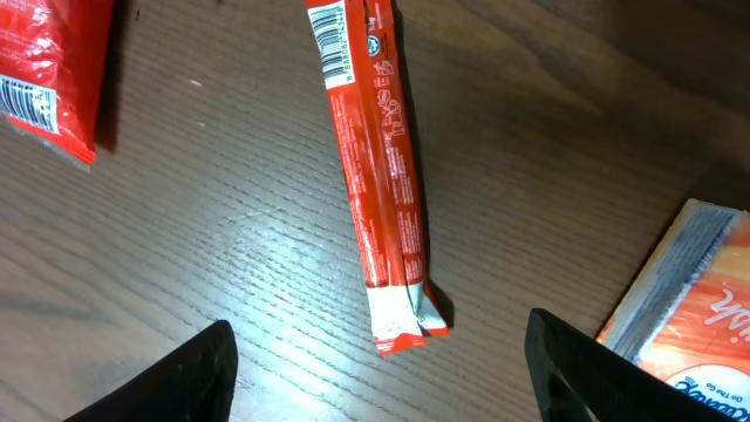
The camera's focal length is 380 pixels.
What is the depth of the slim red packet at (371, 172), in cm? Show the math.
True span ~ 2.7 cm
Endpoints: (346, 177), (414, 164)
Span in the image = sqrt((414 - 346)**2 + (177 - 164)**2) = 69 px
Depth = focal length * true span / span in the image = 380 * 2.7 / 69 = 14.9 cm
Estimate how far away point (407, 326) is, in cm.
16.2
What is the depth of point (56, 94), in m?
0.150
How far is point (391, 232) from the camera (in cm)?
15.4
